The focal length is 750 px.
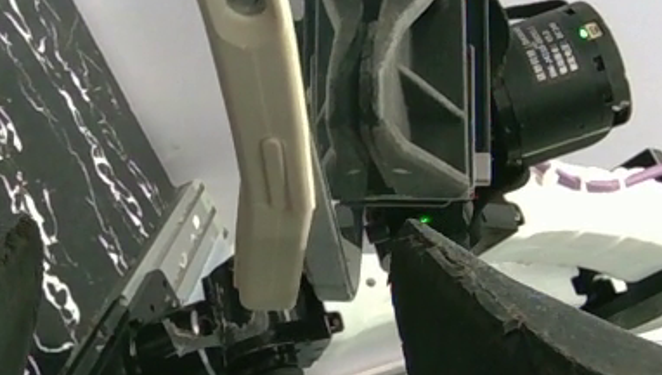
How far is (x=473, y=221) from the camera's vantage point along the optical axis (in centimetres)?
37.6

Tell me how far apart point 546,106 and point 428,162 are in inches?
5.19

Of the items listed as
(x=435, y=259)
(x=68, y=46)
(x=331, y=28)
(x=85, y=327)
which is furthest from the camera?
(x=68, y=46)

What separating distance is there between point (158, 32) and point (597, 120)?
511 millimetres

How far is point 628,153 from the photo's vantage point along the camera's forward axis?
768 mm

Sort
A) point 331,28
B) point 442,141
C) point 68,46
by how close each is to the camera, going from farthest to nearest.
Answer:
point 68,46, point 442,141, point 331,28

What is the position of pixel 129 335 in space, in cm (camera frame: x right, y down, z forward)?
(-14.5, 10.6, 52.7)

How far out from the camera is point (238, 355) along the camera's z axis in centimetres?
48.8

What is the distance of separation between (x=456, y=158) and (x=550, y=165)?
0.802 feet

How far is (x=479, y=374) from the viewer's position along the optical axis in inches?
3.94

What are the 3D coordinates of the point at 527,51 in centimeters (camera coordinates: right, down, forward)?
(7.9, -5.6, 31.7)

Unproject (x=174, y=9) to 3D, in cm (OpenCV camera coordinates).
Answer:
(-15.6, -17.7, 72.4)

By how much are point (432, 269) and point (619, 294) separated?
1.530 ft

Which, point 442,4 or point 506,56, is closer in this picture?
point 442,4

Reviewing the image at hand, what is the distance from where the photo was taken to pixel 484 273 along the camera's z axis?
0.374ft

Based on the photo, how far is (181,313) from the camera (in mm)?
522

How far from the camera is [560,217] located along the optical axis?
44.6 centimetres

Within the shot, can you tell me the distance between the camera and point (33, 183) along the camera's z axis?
50.6 centimetres

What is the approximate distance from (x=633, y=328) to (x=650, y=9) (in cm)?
30.1

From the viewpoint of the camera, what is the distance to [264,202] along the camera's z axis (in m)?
0.125

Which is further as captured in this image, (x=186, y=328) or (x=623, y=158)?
(x=623, y=158)

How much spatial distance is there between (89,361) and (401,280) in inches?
15.69

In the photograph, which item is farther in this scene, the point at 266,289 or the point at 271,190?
the point at 266,289
